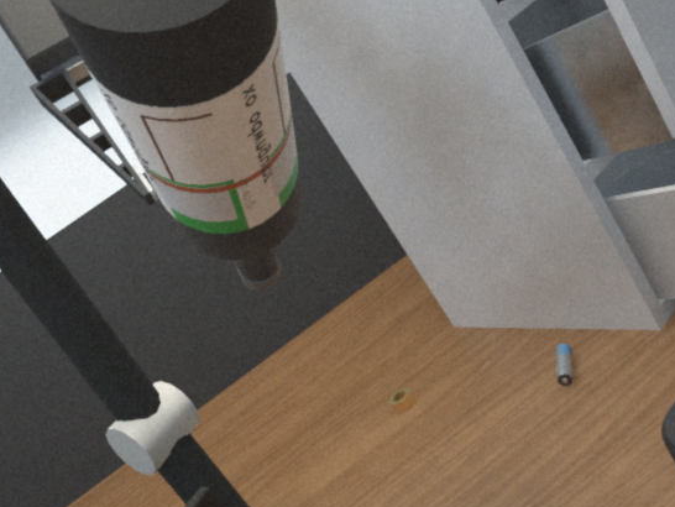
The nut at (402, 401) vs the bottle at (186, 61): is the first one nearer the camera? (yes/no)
no

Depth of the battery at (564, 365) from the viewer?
approximately 64 cm

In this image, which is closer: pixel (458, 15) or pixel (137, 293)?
pixel (458, 15)

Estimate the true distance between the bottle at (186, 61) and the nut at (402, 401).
approximately 58 cm

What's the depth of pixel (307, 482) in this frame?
approximately 75 cm

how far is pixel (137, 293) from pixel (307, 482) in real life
approximately 49 cm

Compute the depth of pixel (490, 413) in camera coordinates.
approximately 67 cm

